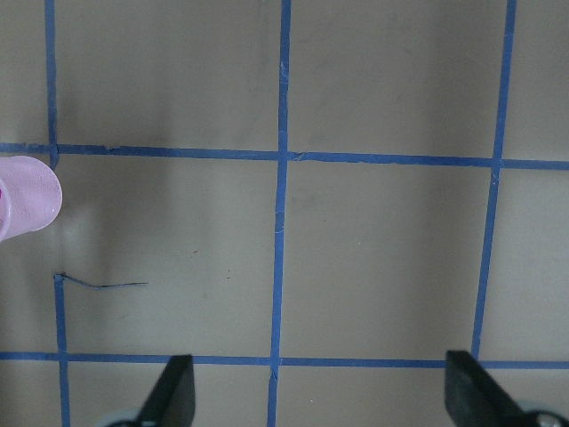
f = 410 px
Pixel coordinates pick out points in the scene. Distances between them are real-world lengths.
Straight-line distance, the spot at [425, 72] to the spot at [399, 149]?
Answer: Around 8.5 centimetres
How far apart are the spot at [339, 155] and the spot at [492, 323] in real space, point to point?
Answer: Around 27.0 centimetres
The spot at [360, 410] to the spot at [22, 248], how far?
Answer: Around 43.3 centimetres
